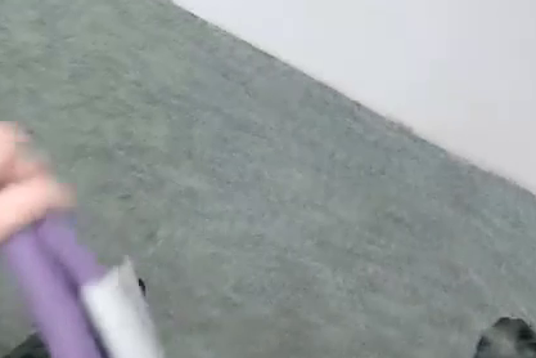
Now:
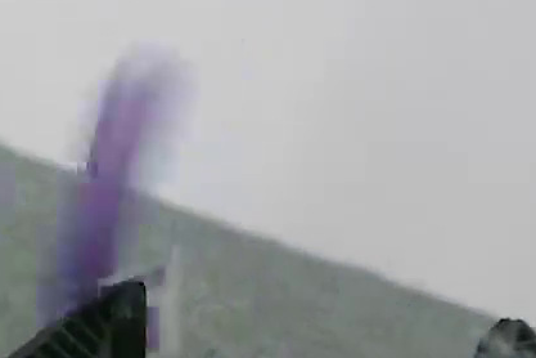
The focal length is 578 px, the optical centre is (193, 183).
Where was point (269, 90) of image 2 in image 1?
out of view
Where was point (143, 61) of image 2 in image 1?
out of view
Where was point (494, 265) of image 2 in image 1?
out of view
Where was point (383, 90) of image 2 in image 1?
out of view
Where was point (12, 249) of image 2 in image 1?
[74, 101]
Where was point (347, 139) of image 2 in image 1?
out of view
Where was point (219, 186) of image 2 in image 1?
[344, 39]
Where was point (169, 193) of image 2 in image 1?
[276, 40]
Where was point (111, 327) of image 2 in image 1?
on the gripper
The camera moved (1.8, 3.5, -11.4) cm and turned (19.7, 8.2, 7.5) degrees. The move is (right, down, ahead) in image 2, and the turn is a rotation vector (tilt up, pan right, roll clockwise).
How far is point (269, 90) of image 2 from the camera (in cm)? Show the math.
In image 1: out of view, so can't triangulate
Depth: about 52.1 cm
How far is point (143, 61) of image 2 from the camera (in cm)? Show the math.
In image 1: out of view, so can't triangulate
Depth: about 54.4 cm
